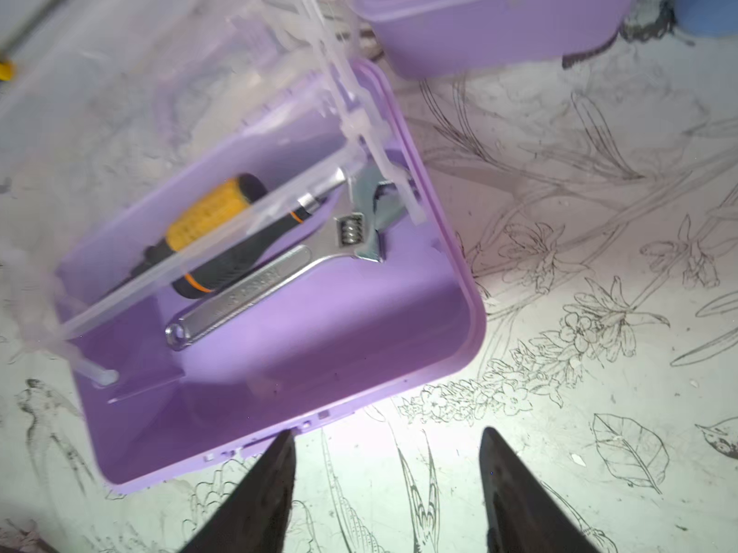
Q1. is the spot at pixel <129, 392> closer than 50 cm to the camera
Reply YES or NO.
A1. YES

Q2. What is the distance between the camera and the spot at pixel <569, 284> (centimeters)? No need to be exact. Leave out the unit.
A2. 19

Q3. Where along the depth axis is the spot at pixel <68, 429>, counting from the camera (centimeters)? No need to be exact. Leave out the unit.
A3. 34

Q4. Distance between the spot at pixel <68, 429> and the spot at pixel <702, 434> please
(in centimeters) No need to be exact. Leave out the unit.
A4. 53

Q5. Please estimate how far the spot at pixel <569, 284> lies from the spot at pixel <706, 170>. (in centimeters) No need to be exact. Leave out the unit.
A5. 9

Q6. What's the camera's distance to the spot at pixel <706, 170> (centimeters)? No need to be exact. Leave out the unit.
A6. 16

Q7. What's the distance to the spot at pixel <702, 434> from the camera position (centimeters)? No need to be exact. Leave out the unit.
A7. 17

